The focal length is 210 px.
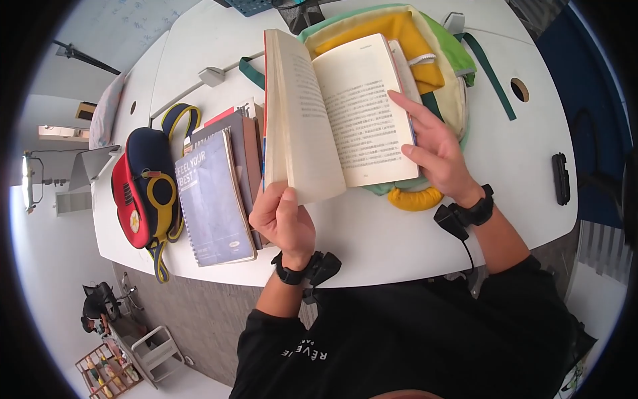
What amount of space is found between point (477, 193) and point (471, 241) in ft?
0.408

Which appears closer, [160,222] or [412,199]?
[412,199]

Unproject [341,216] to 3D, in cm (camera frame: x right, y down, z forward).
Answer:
(3.8, 2.8, 33.9)

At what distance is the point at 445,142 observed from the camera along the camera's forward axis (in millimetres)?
198

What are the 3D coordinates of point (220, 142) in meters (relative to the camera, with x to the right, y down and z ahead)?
(-0.152, -0.088, 0.282)

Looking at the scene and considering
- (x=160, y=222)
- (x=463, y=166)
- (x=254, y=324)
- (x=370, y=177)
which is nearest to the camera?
(x=463, y=166)

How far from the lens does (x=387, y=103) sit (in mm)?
230

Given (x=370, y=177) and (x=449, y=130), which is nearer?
(x=449, y=130)

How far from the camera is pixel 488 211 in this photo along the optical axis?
20.9cm

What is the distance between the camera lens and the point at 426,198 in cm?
27.6

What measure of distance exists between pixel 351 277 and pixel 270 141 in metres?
0.254

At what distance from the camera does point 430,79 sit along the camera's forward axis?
237mm

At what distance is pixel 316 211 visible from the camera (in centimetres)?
35.1

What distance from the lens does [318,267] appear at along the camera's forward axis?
29.1cm

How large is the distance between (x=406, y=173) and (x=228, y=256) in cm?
28.6

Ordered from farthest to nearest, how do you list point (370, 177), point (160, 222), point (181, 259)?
1. point (181, 259)
2. point (160, 222)
3. point (370, 177)

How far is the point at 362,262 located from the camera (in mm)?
324

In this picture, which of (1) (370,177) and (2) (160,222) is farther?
(2) (160,222)

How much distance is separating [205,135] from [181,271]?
412mm

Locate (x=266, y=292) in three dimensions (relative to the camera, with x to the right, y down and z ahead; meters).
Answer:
(-0.095, 0.165, 0.333)

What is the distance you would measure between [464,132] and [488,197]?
0.321 ft

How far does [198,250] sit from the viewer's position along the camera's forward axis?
311 mm

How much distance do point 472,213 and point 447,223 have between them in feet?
0.139
